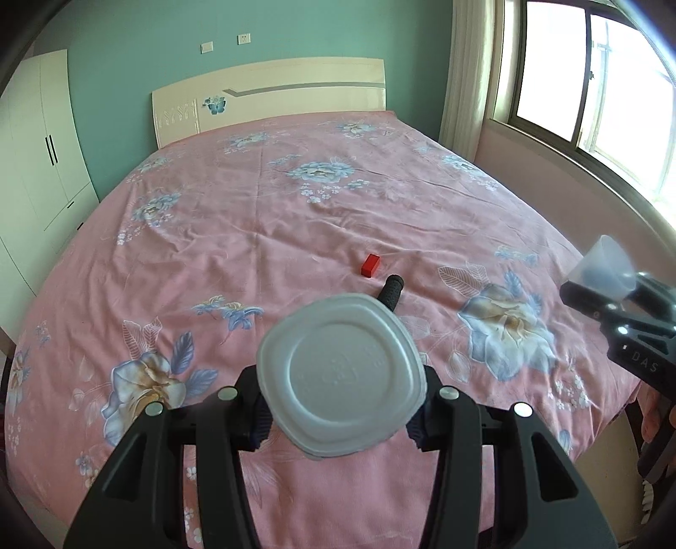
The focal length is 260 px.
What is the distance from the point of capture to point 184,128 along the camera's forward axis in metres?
1.42

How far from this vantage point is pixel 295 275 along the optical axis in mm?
470

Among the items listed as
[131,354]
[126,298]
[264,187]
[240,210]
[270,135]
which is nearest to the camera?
[131,354]

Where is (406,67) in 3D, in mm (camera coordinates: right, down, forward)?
(528, -1713, 1500)

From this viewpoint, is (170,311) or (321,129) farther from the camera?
(321,129)

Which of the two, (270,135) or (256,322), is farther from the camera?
(270,135)

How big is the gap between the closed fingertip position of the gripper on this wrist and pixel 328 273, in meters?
0.35

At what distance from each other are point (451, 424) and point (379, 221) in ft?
1.83

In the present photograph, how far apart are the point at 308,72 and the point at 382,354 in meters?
2.02

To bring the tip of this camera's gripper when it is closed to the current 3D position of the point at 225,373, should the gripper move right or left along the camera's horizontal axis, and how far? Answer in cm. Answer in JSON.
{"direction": "left", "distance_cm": 16.5}

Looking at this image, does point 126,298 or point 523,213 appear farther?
point 523,213

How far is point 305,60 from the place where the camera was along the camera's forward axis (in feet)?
4.35

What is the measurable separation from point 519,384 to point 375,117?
5.808ft

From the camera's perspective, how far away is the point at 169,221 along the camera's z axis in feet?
2.09

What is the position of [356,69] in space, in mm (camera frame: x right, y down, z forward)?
(115, -1559, 1436)

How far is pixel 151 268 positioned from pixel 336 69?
1.82 metres

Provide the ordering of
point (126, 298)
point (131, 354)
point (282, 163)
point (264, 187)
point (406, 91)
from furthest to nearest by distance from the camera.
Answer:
1. point (406, 91)
2. point (282, 163)
3. point (264, 187)
4. point (126, 298)
5. point (131, 354)

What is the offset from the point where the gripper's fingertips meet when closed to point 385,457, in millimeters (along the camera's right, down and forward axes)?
(53, 176, 122)

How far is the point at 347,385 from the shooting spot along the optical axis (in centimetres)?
6.6

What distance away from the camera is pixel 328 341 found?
72 millimetres

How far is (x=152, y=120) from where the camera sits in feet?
4.36

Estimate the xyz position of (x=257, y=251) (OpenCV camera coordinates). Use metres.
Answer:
(-0.174, -0.062, 0.520)

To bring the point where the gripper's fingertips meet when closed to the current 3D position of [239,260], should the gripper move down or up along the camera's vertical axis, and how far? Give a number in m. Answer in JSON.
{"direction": "up", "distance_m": 0.077}

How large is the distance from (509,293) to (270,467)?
1.618 ft

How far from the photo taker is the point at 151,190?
0.86m

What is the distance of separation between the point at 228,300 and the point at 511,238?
26.10 inches

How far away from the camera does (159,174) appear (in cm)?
98.0
